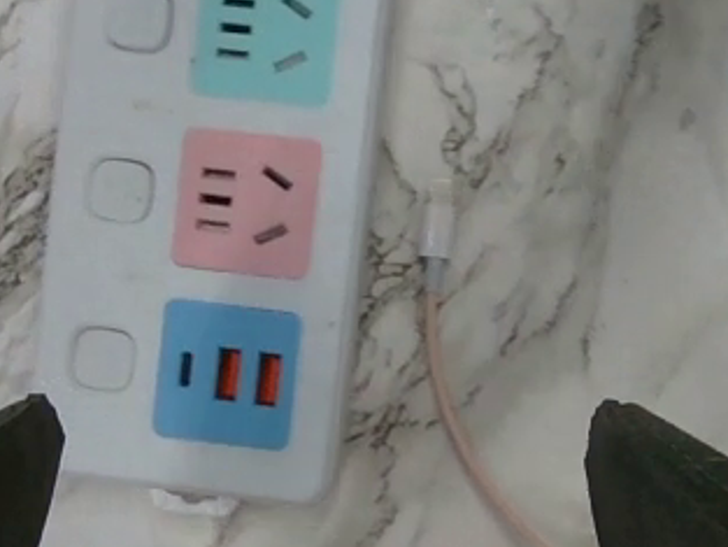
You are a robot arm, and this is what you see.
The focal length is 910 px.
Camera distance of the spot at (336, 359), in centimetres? The depth is 21.8 centimetres.
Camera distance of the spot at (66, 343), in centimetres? The depth is 23.1 centimetres.
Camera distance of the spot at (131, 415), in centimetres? The depth is 22.8 centimetres.
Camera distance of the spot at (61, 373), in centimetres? The depth is 23.2 centimetres.
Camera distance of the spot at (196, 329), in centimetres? The depth is 22.3 centimetres.
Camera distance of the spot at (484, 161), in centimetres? The depth is 25.0 centimetres.
